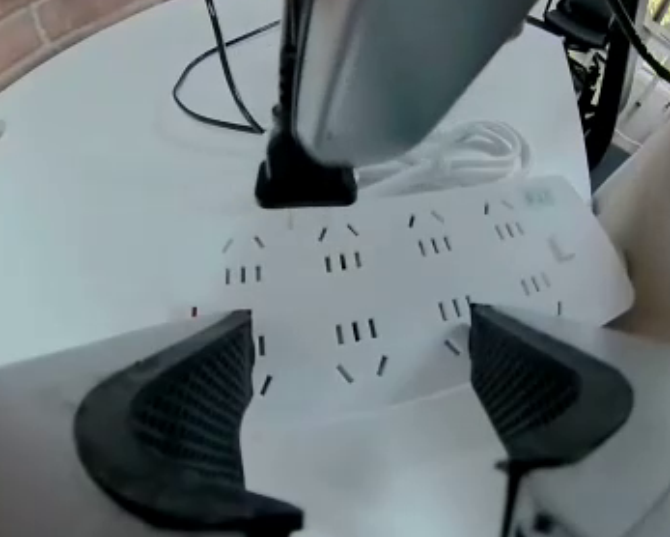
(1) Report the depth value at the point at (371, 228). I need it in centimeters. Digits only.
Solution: 13.9
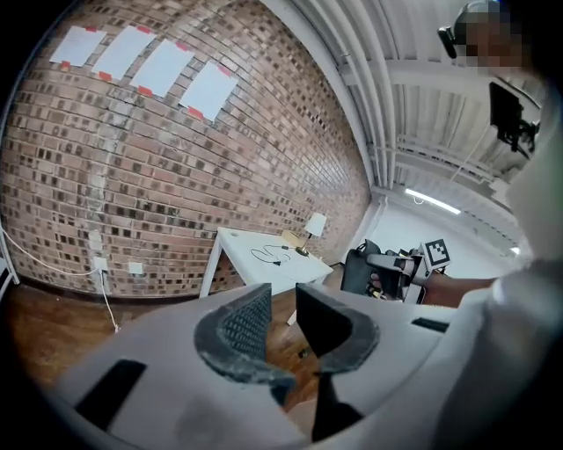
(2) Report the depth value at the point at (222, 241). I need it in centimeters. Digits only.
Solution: 79.9
